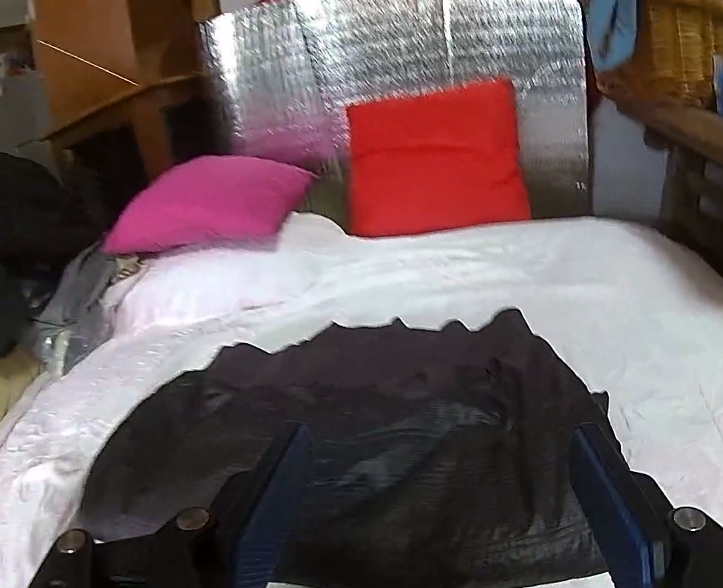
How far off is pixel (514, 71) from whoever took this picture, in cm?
Looks like 96 cm.
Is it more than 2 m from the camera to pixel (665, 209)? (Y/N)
N
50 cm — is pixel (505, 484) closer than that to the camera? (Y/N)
Y
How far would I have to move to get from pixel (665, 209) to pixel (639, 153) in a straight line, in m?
~0.18 m
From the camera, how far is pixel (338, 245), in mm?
Its depth is about 883 mm.
